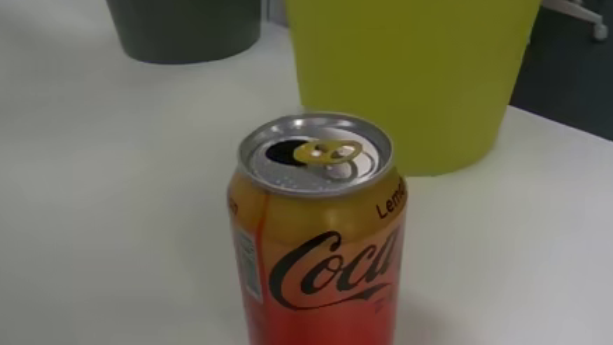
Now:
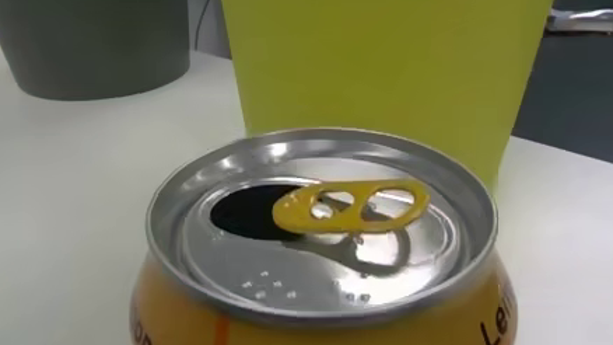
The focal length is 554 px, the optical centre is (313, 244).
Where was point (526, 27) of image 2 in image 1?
[508, 29]
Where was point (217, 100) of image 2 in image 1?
[281, 68]
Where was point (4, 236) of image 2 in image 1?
[122, 169]
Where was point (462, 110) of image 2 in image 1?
[458, 89]
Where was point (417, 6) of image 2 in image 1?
[422, 15]
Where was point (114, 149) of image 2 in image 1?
[198, 106]
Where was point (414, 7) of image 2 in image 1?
[420, 16]
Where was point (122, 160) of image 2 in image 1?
[205, 116]
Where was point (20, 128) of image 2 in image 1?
[126, 87]
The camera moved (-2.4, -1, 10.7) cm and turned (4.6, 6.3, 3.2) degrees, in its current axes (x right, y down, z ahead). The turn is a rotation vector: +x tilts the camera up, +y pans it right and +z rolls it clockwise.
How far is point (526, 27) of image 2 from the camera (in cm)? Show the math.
Same point in image 1: (508, 29)
Lens distortion: small
With the camera's turn undone = (508, 29) rotated by (-4.6, -6.3, -3.2) degrees = (427, 76)
Shift in x = 427 − 526 = -99 px
Pixels from centre = 427 − 313 = 114 px
Depth = (focal length × move right − pixels from centre × move ahead) ÷ shift = (554 × (-2.4) − 114 × 10.7) ÷ (-99) = (-1329.6 − 1219.8) ÷ (-99) = -2549.4 ÷ (-99) = 25.8 cm
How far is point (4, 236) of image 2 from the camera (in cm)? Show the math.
Same point in image 1: (122, 169)
Lens distortion: small
With the camera's turn undone = (122, 169) rotated by (-4.6, -6.3, -3.2) degrees = (50, 224)
Shift in x = 50 − 4 = 46 px
Pixels from centre = 50 − 313 = -263 px
Depth = (focal length × move right − pixels from centre × move ahead) ÷ shift = (554 × (-2.4) − (-263) × 10.7) ÷ 46 = (-1329.6 − (-2814.1)) ÷ 46 = 1484.5 ÷ 46 = 32.3 cm
